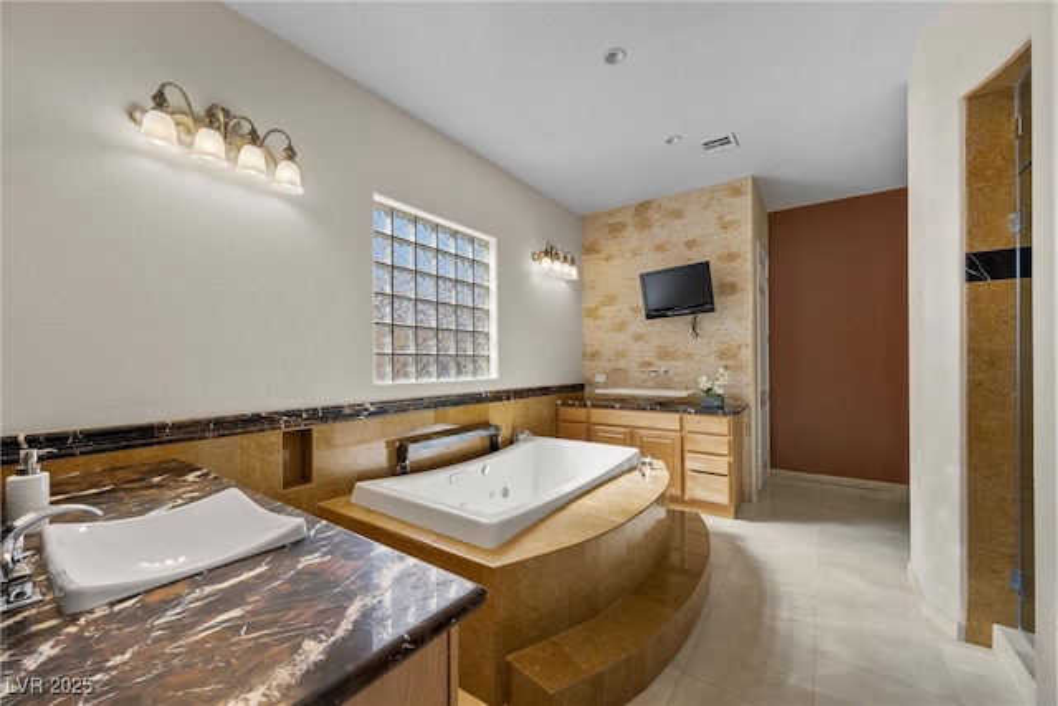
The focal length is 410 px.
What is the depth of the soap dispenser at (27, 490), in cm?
109.2
